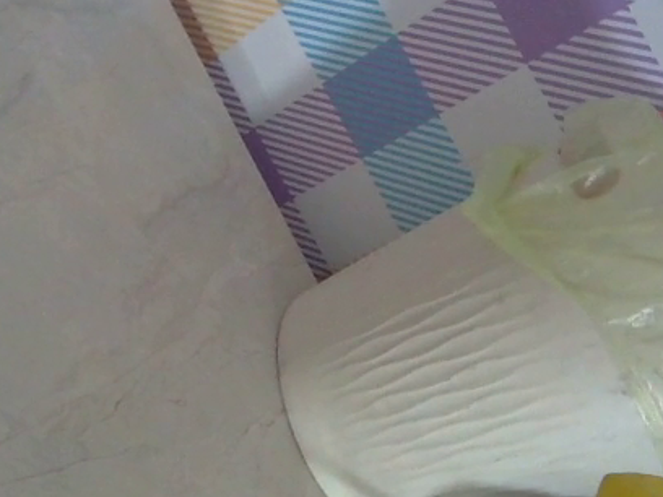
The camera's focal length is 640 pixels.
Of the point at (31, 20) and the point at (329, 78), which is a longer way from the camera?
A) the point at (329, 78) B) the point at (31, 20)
A)
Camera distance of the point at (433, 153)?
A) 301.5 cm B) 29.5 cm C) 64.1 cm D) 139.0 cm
C)
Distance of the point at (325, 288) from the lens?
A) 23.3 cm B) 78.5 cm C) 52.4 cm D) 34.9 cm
C)
